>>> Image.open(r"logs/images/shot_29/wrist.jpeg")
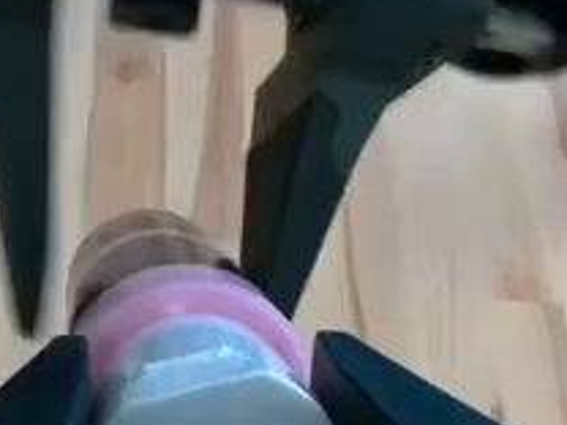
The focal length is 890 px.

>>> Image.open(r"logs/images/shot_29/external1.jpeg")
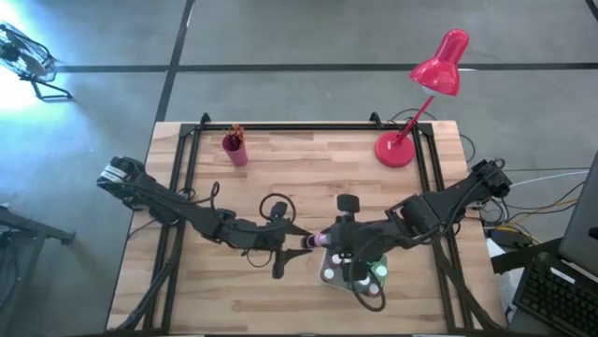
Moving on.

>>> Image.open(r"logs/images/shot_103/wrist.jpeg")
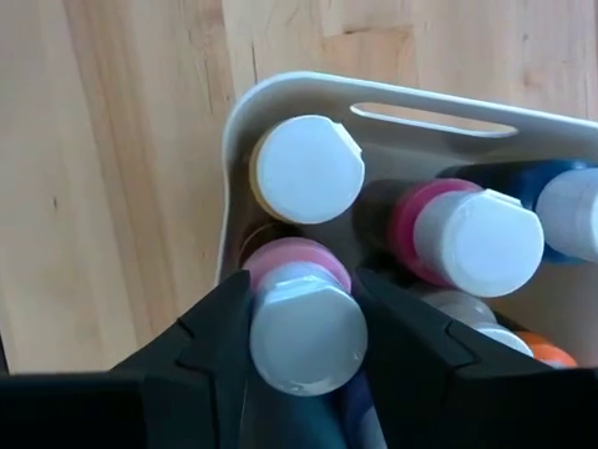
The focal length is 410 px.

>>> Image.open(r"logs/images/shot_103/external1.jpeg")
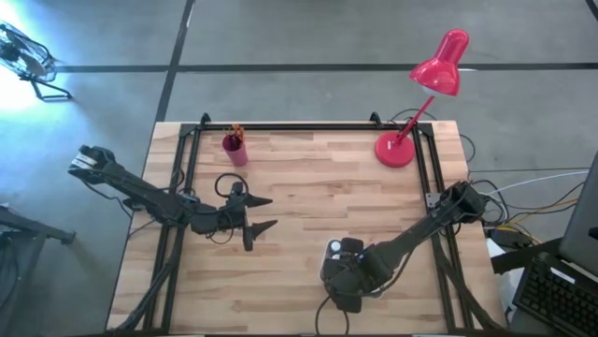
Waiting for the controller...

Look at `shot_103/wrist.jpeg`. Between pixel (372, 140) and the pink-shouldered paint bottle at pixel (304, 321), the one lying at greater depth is pixel (372, 140).
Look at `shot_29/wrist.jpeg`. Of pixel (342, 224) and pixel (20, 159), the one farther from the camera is pixel (342, 224).
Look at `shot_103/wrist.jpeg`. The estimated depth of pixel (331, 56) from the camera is 20 cm.
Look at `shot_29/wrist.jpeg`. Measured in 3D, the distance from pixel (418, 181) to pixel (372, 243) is 5 cm.
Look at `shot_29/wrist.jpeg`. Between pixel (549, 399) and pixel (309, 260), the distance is 34 cm.
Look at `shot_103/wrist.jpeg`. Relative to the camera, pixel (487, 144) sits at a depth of 16 cm.
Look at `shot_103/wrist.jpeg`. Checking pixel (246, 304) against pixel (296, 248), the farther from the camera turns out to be pixel (296, 248).
